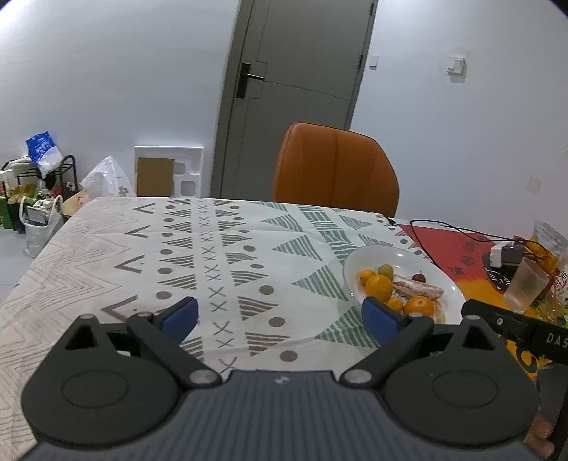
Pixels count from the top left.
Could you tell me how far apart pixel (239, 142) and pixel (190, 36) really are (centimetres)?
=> 77.9 cm
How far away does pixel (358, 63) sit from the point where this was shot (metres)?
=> 1.463 m
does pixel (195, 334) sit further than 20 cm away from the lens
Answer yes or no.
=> yes
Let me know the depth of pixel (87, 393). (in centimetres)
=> 4.2 cm
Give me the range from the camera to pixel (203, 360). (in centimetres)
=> 22.8 cm
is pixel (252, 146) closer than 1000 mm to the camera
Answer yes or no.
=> no
